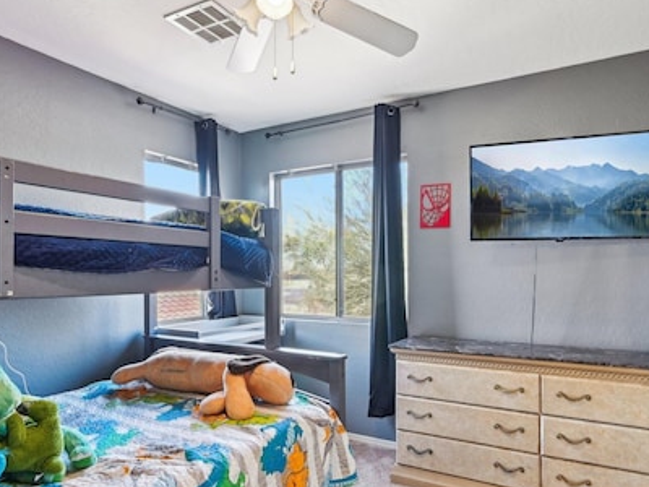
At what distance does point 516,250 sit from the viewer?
2.68 meters

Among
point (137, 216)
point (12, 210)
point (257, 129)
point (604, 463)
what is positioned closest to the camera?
point (12, 210)

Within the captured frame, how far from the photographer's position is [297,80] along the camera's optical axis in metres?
2.86

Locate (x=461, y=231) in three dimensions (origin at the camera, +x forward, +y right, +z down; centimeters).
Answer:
(289, 91, -7)

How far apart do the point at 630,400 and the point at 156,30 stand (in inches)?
114

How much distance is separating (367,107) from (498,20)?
1249 millimetres

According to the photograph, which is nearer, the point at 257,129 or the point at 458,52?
the point at 458,52

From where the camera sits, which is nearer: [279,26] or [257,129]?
[279,26]

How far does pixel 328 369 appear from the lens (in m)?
2.13

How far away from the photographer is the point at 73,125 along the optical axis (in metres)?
2.78

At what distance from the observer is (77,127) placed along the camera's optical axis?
9.16 feet

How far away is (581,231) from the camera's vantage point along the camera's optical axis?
7.86 ft

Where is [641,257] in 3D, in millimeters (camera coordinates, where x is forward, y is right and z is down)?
(2327, 1735, 79)

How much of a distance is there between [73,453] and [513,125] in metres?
2.73

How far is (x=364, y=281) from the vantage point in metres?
3.36

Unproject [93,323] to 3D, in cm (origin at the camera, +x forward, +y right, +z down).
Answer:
(281, -140, 50)

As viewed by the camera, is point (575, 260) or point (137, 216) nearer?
point (575, 260)

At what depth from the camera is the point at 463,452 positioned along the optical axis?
2.34 metres

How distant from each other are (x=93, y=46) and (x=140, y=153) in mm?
769

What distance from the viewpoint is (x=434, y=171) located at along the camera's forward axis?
3008 millimetres

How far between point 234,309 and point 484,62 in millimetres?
2544

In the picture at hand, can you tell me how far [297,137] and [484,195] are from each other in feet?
5.30

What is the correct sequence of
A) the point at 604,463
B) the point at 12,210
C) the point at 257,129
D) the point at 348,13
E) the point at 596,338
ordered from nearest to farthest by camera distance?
the point at 12,210 → the point at 348,13 → the point at 604,463 → the point at 596,338 → the point at 257,129
